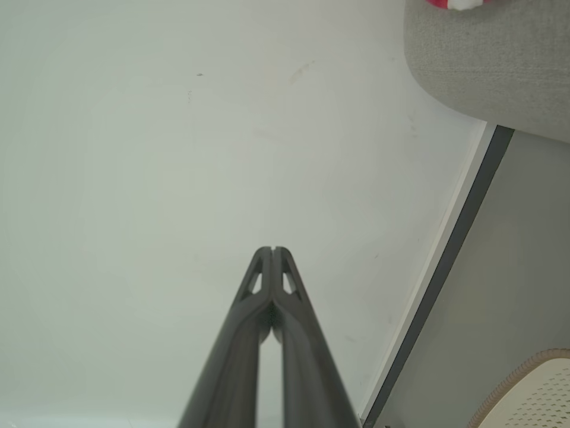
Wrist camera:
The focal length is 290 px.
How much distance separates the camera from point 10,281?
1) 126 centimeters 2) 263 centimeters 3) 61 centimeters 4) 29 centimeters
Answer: 3) 61 centimeters
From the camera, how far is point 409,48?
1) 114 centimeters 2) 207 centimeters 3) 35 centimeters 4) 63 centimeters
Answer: 3) 35 centimeters
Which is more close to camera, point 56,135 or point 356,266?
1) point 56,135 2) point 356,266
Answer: 1) point 56,135
